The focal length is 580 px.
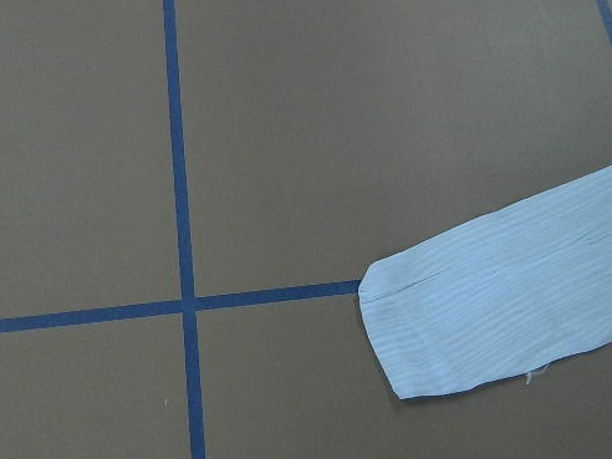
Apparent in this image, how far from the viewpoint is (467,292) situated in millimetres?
454

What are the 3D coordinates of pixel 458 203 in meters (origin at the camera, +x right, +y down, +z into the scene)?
(0.125, -0.022, 0.476)

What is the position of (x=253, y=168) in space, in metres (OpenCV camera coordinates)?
(-0.043, -0.050, 0.474)

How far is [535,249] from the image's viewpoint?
468 mm

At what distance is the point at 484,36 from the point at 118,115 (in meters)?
0.331

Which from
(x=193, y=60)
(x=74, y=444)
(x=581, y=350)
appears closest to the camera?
(x=74, y=444)

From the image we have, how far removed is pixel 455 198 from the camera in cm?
47.8

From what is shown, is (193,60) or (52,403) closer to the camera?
(52,403)

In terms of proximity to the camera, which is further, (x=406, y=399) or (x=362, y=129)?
(x=362, y=129)

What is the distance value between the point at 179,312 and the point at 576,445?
0.310m

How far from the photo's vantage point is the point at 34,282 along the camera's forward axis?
1.431 ft

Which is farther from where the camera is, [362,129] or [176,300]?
[362,129]

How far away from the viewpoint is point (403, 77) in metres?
0.507

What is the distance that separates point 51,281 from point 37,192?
0.245 ft

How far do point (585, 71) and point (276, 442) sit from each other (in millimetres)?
415

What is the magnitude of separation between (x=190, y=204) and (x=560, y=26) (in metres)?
0.374

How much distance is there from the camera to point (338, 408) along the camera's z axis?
42.4cm

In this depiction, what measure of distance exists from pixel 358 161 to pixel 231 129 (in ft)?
0.358

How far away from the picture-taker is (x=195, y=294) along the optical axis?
1.448 ft

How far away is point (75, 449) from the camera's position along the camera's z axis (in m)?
0.404

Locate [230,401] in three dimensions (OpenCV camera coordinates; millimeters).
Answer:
(-55, 125, 421)

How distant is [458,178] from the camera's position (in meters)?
0.483

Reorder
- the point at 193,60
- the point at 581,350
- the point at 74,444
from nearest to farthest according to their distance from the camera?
the point at 74,444, the point at 581,350, the point at 193,60
